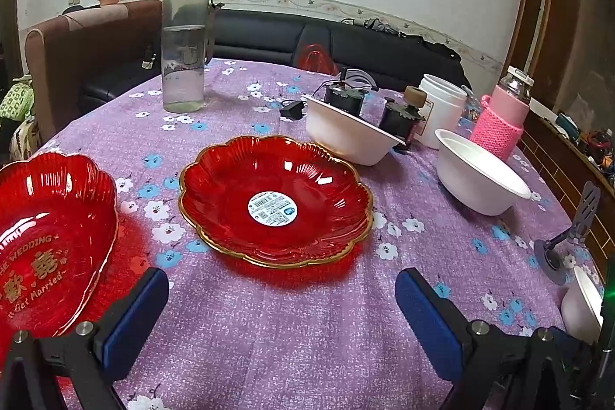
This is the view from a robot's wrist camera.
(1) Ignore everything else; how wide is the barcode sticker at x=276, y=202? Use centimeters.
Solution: Close to 4.4 cm.
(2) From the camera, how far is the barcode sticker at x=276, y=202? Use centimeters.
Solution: About 24.3 cm.
